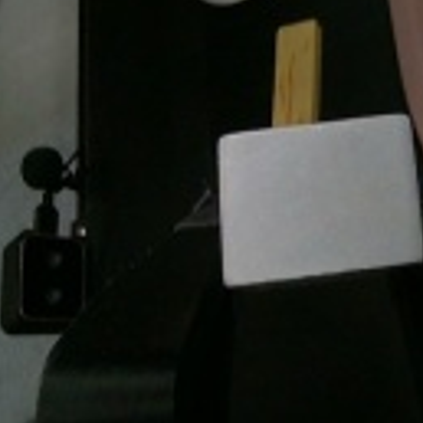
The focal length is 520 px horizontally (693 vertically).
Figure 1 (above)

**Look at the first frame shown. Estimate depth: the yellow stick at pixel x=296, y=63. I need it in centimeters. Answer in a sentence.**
I'd say 29.4 centimetres.

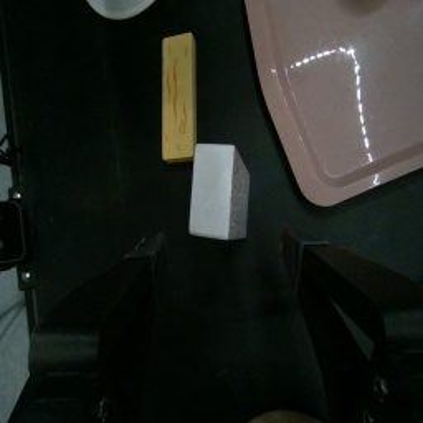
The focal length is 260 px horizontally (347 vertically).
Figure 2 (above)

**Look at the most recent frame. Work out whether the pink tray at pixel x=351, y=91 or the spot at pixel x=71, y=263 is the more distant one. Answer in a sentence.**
The spot at pixel x=71, y=263 is farther.

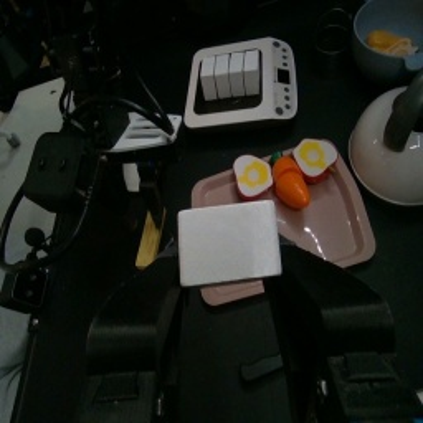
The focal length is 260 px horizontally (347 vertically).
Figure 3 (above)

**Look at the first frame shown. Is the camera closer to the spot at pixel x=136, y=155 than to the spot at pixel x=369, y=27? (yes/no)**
no

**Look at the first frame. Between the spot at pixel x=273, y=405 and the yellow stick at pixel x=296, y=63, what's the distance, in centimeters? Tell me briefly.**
Around 14.4 centimetres, point to point.

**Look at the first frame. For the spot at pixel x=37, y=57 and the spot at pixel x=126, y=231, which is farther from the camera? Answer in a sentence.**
The spot at pixel x=37, y=57 is the more distant one.

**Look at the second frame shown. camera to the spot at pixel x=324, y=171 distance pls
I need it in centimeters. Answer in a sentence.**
The spot at pixel x=324, y=171 sits about 19.0 centimetres away.

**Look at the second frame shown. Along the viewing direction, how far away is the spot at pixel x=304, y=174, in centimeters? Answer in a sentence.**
It's roughly 18.8 centimetres from the lens.

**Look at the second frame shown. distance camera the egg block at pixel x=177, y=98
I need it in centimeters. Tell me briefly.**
Close to 21.1 centimetres.

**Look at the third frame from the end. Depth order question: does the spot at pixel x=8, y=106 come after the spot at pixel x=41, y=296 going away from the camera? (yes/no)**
yes

